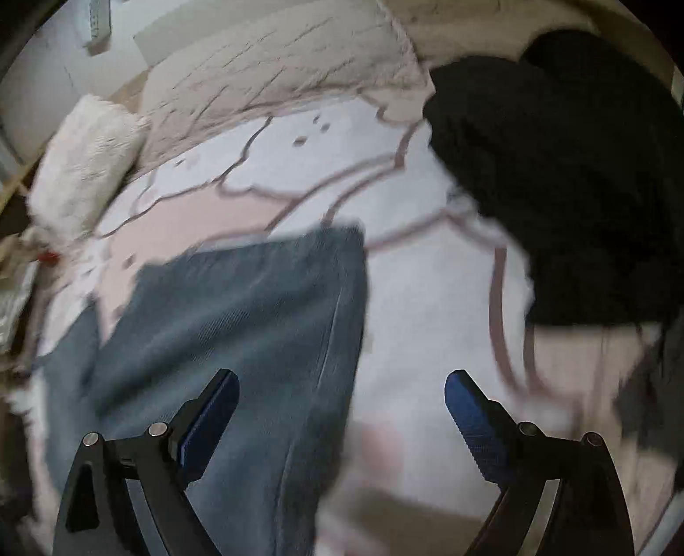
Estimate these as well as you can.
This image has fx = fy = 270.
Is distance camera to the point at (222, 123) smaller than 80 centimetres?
yes
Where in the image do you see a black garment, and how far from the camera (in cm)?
(560, 170), 15.4 centimetres
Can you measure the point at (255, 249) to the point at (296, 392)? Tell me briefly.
13.7 centimetres
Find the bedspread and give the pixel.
(428, 281)
